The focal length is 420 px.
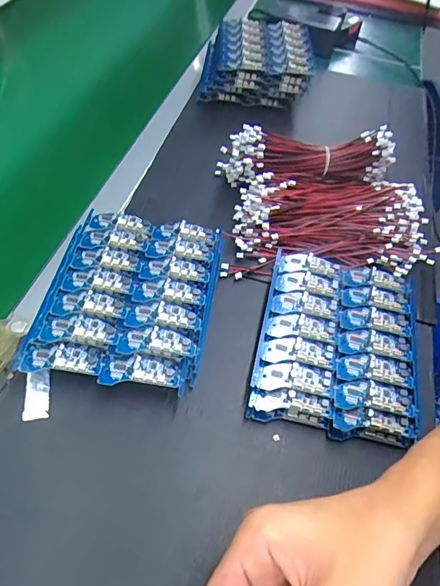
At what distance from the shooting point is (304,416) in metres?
0.36

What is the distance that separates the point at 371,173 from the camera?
1.687 feet

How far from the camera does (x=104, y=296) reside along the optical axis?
1.237 feet

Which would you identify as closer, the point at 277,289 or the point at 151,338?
the point at 151,338

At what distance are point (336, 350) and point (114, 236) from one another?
23.5 centimetres

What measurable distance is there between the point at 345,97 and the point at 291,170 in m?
0.32

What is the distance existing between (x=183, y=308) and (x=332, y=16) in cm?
61.7

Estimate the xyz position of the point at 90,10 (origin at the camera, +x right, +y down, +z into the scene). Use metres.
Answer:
(-0.304, -0.663, 0.994)

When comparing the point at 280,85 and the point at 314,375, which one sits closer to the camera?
the point at 314,375

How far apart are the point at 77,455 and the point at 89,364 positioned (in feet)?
0.23

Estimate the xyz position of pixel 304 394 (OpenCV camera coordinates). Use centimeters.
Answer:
(7.1, 8.4, 35.3)

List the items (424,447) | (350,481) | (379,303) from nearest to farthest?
(424,447) → (350,481) → (379,303)

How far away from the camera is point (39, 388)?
14.29 inches

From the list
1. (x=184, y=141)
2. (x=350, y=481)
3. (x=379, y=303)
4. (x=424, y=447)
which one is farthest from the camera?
(x=184, y=141)

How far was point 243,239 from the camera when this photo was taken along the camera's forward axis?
469 millimetres

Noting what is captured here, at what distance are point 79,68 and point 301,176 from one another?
82.2cm

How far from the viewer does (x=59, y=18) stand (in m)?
0.99

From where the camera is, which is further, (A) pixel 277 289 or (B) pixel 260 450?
(A) pixel 277 289

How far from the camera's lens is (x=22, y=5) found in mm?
950

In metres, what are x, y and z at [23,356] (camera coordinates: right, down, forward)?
(-0.164, 0.053, 0.353)

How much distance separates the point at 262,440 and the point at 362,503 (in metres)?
0.14

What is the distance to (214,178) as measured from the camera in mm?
535

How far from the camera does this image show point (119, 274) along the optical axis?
39.4cm
